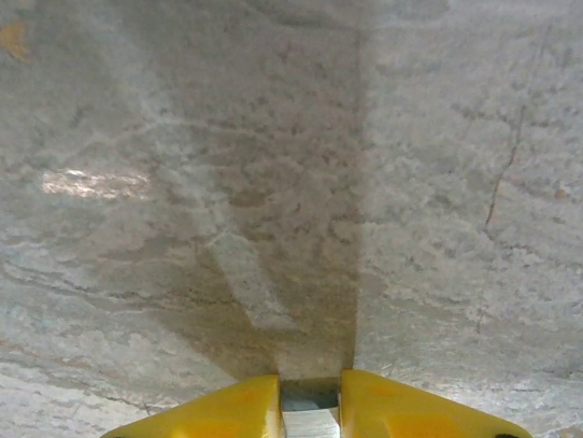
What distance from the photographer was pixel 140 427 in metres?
0.068

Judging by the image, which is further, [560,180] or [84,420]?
[84,420]

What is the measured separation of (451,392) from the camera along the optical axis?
0.094 meters

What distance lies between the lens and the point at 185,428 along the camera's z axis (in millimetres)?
70

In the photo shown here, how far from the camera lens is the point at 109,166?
0.214ft

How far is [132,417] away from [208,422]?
0.036 metres

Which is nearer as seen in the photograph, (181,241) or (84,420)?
(181,241)

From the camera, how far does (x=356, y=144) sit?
64 millimetres

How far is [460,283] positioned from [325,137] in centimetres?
3.9

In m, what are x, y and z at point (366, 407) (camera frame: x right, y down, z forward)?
(0.013, 0.033, 0.072)

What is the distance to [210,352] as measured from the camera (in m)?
0.086

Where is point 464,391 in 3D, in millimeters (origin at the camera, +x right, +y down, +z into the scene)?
(40, 40, 94)

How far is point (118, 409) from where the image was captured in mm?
95

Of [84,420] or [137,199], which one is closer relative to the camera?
[137,199]

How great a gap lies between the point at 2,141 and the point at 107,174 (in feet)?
0.049

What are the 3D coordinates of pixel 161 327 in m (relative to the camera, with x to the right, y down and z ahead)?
(-0.025, 0.021, 0.082)

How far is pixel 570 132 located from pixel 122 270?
7.7 centimetres

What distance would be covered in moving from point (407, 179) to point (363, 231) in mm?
12

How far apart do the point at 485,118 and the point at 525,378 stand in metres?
0.064

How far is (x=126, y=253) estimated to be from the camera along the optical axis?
7.3cm

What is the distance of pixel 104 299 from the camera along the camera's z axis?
0.257 feet
